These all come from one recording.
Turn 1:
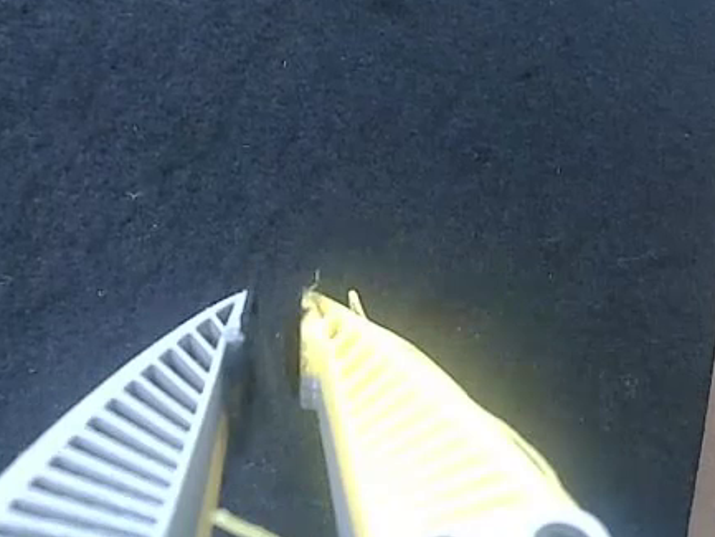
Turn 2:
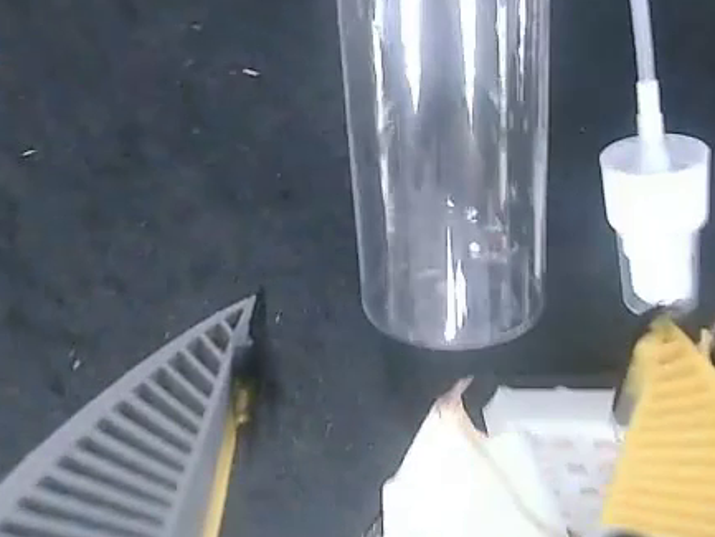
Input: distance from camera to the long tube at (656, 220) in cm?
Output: 15.6 centimeters.
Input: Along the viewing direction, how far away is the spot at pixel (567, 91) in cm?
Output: 18.0 centimeters.
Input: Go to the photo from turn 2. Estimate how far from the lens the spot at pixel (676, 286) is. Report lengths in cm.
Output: 16.5 centimeters.
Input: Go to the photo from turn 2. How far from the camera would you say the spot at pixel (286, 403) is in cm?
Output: 22.2 centimeters.
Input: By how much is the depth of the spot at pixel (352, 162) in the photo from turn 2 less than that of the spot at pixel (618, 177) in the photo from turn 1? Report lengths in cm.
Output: 6.3 centimeters.
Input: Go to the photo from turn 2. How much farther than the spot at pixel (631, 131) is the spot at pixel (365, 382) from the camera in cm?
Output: 3.5 centimeters.
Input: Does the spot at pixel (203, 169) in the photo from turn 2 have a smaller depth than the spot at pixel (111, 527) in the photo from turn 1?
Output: No.
